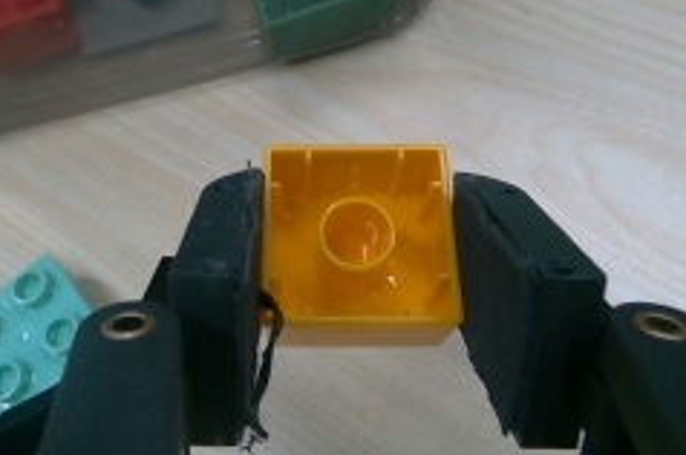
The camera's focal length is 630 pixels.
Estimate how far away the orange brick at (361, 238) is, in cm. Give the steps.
Physical size ≈ 3.3 cm
Opposite edges: (361, 145), (361, 341)
Size in pixels = 341 - 145 = 196 px
Depth = focal length · physical size / size in pixels = 630 · 3.3 / 196 = 10.6 cm
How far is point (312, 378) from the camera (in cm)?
15.8
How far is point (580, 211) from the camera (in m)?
0.172
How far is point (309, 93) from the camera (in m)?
0.201
